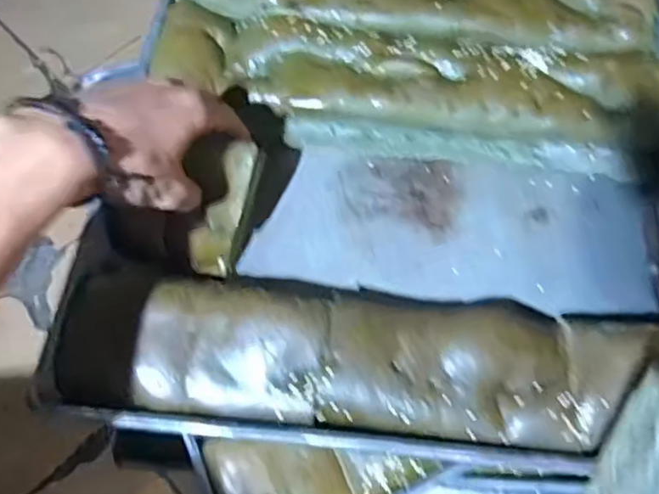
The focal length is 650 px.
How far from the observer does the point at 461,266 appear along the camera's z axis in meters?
0.481

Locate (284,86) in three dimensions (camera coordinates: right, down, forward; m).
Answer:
(-0.034, -0.125, 0.498)

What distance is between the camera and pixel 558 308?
46.7 centimetres

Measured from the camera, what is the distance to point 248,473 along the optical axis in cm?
42.9

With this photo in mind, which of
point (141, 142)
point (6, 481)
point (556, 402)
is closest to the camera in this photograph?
point (141, 142)

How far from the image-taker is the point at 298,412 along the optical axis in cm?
39.5

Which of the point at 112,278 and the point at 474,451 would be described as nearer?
the point at 474,451

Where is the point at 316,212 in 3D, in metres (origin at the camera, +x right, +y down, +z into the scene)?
(-0.009, -0.028, 0.502)

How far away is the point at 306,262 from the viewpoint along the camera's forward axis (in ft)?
1.594

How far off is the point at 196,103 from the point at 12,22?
2077 millimetres

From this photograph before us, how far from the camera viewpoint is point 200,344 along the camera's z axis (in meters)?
0.405

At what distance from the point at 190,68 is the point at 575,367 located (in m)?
0.336

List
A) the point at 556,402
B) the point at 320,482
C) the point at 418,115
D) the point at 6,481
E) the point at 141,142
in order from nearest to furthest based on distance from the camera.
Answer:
the point at 141,142 < the point at 556,402 < the point at 320,482 < the point at 418,115 < the point at 6,481

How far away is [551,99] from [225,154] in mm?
245

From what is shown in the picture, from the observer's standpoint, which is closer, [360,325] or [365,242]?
[360,325]

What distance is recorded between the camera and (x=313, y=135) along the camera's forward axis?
1.681 feet

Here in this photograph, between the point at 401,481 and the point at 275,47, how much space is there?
1.076 ft

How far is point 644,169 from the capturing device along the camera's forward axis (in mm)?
493

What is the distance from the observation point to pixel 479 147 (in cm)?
50.2

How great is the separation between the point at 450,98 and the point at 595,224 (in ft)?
0.498

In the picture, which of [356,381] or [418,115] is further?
[418,115]

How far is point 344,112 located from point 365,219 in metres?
0.084

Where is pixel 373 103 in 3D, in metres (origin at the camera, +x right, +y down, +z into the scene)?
(0.034, -0.109, 0.482)
